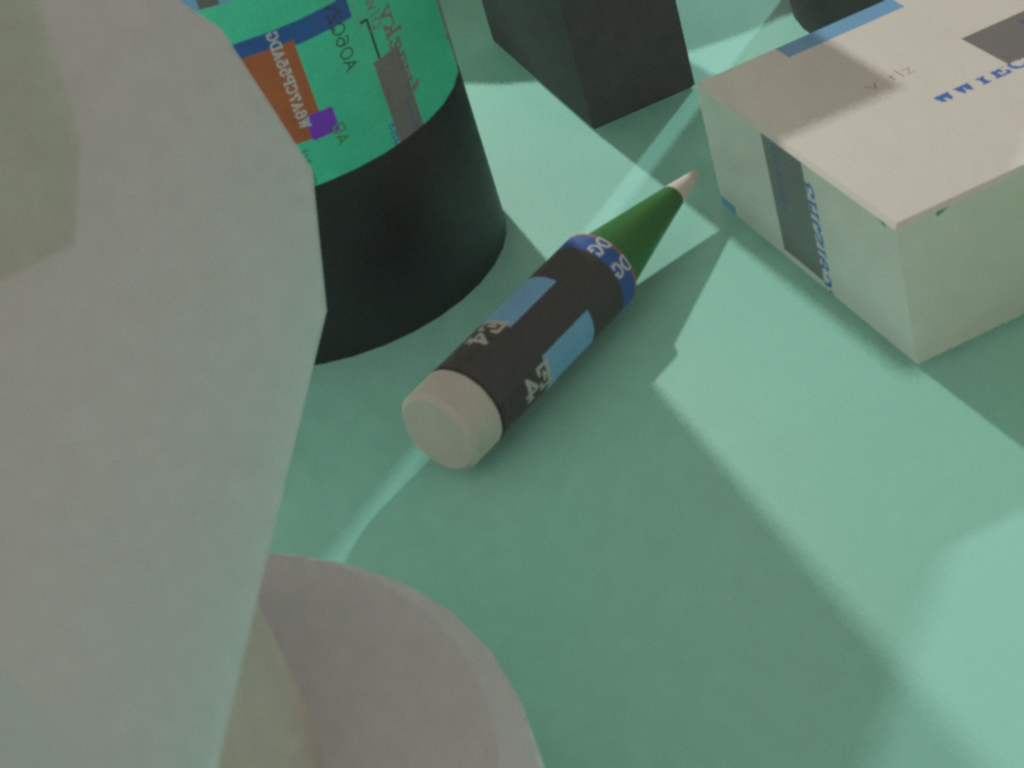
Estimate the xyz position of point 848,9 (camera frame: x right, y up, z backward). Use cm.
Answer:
(7.8, 8.7, -42.4)

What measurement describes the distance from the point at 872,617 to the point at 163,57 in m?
0.14

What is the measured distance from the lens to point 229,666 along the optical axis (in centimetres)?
18.5

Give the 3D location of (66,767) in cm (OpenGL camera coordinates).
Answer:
(-3.5, -3.0, -14.5)

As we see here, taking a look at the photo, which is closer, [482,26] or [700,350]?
[700,350]

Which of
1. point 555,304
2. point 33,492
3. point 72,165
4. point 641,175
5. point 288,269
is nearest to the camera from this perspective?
point 33,492

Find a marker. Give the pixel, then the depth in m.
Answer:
(536, 333), 0.341 m

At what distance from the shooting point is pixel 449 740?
0.23 m

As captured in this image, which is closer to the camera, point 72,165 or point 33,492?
point 33,492

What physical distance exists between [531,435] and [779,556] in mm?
62

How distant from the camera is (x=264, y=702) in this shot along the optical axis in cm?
21.3

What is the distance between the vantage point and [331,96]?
0.35m

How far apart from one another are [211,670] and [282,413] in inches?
1.72

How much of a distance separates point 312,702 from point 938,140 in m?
0.16

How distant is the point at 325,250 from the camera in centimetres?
36.6

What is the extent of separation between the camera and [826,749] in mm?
262

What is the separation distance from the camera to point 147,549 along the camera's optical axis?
164 millimetres

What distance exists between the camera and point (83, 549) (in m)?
0.15
